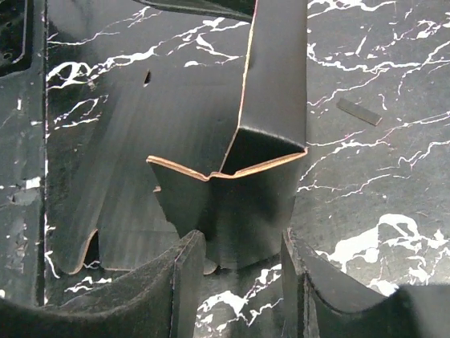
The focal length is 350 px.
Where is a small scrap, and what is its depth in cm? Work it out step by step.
Location: (351, 107)
Edge pixels: (337, 101), (380, 121)
Apparent span = sqrt((380 - 337)^2 + (121 - 101)^2) = 47 px
Actual span ≈ 3.0 cm
Distance = focal length * actual span / apparent span = 350 * 3.0 / 47 = 22.3 cm
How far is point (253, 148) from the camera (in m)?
0.117
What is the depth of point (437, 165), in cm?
20.5
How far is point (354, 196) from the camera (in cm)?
20.3
